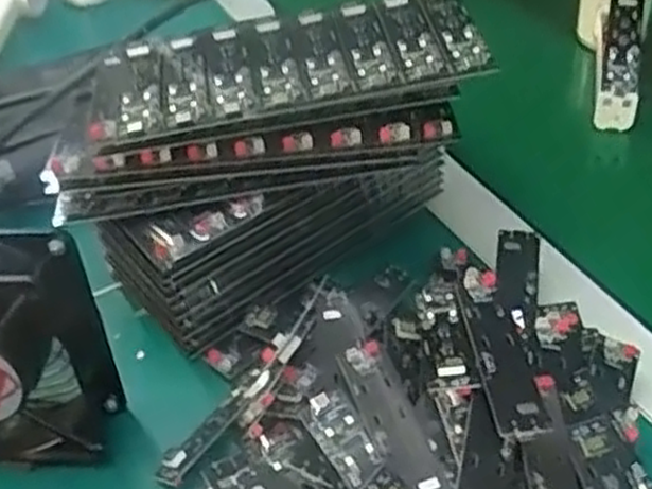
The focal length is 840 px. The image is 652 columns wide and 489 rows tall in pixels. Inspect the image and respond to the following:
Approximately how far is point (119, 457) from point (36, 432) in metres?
0.044

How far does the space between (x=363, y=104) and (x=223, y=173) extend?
82mm

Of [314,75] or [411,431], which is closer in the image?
[411,431]

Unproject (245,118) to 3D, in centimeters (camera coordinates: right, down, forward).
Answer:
(-4.1, -6.5, 43.5)

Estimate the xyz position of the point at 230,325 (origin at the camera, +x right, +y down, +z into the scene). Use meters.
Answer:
(-0.055, 0.046, 0.480)

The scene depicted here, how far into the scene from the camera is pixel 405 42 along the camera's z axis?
0.457 meters

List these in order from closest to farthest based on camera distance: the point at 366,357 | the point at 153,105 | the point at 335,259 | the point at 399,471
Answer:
the point at 399,471 < the point at 366,357 < the point at 153,105 < the point at 335,259

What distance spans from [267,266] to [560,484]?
0.202 metres

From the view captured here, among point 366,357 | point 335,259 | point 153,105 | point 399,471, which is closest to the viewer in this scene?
point 399,471

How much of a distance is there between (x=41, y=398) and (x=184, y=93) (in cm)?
18.3

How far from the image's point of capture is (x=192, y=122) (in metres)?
0.433

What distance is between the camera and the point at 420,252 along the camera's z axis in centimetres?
50.3

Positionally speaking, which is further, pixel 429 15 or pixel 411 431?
pixel 429 15

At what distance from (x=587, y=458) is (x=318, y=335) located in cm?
14.6

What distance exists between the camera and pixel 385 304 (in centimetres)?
44.8

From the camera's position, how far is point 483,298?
16.50 inches

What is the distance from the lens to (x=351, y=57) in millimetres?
453

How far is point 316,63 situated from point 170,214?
4.48 inches

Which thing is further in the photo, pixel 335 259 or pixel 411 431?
pixel 335 259

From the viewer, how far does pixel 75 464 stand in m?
0.433

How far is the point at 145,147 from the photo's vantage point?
1.441 feet

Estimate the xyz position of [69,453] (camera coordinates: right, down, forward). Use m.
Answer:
(-0.133, 0.108, 0.432)

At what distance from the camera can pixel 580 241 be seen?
958mm
